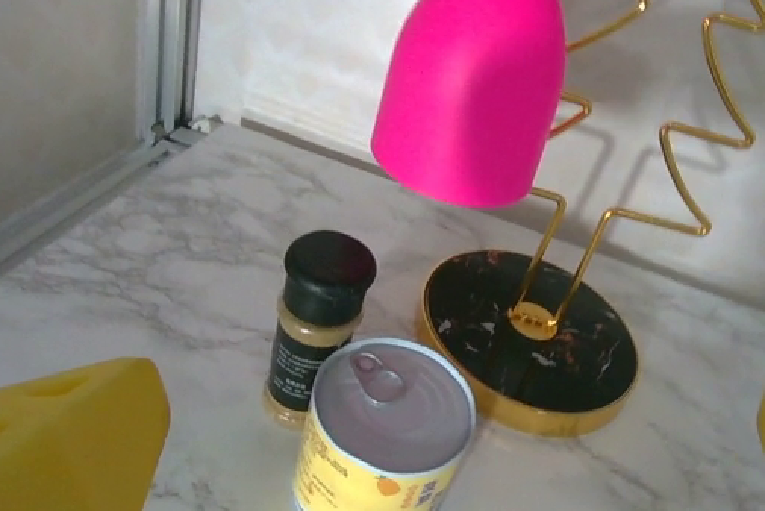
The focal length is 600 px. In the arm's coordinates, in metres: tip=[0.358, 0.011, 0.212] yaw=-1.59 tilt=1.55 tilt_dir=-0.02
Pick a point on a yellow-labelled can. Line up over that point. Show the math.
Yellow-labelled can: at (384, 446)
Where the gripper would land: below the image
Gap right in the image ≈ 0.007 m
Gap up in the image ≈ 0.093 m
Image right, in the arm's axes = (cos(yaw), sin(yaw)) = (cos(-1.59), sin(-1.59)) = (-0.019, -1.000)
Image up, in the arm's axes = (-sin(yaw), cos(yaw)) = (1.000, -0.019)
Move = gap right × image right + gap up × image up = 0.007 × (-0.019, -1.000) + 0.093 × (1.000, -0.019) = (0.093, -0.009) m
New position = tip + move = (0.358, 0.011) + (0.093, -0.009) = (0.451, 0.002) m
Distance to move = √(0.093² + (-0.009)²) = 0.093 m
Lined up to begin with (within 0.02 m)? 0.093 ≥ 0.02, so no
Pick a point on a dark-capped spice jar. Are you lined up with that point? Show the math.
Dark-capped spice jar: at (320, 320)
Where the gripper would land: below the image
Gap right in the image ≈ -0.032 m
Gap up in the image ≈ 0.132 m
Image right, in the arm's axes = (cos(yaw), sin(yaw)) = (cos(-1.59), sin(-1.59)) = (-0.019, -1.000)
Image up, in the arm's axes = (-sin(yaw), cos(yaw)) = (1.000, -0.019)
Move = gap right × image right + gap up × image up = -0.032 × (-0.019, -1.000) + 0.132 × (1.000, -0.019) = (0.133, 0.029) m
New position = tip + move = (0.358, 0.011) + (0.133, 0.029) = (0.491, 0.040) m
Distance to move = √(0.133² + 0.029²) = 0.136 m
Lined up (within 0.02 m)? 0.136 ≥ 0.02, so no
